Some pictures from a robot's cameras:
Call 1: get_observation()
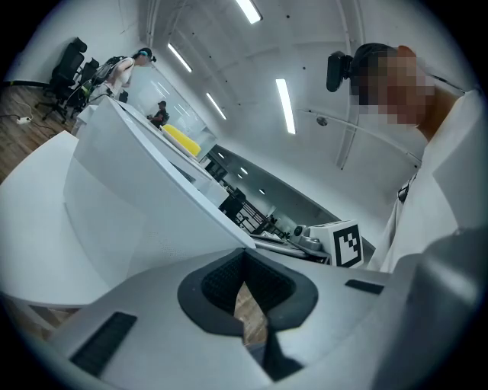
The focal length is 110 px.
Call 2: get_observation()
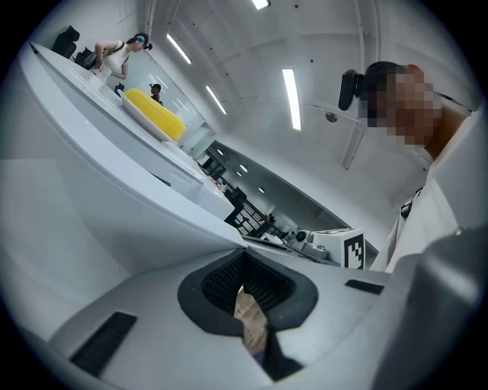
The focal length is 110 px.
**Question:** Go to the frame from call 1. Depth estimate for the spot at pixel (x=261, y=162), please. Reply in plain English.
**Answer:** The depth is 3.96 m.

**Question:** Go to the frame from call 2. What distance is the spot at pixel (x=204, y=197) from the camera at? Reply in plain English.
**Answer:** It's roughly 0.19 m from the lens.

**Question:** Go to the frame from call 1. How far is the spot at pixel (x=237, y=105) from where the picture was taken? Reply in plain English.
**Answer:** The spot at pixel (x=237, y=105) sits about 3.96 m away.

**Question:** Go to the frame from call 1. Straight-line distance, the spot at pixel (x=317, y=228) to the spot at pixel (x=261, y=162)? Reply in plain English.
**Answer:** That's roughly 4.03 m.

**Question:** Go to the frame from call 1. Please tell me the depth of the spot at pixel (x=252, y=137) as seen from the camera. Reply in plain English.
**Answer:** 4.47 m or so.

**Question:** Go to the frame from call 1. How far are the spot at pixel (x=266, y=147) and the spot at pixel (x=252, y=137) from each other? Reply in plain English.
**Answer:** About 0.88 m apart.

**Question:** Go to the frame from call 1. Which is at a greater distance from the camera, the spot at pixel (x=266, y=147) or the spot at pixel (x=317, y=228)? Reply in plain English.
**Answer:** The spot at pixel (x=266, y=147) is further away.

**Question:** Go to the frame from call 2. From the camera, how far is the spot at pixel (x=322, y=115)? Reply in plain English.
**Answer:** Maybe 2.05 m.

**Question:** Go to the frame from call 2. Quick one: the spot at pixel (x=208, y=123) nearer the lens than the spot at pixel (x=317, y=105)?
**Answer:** No.

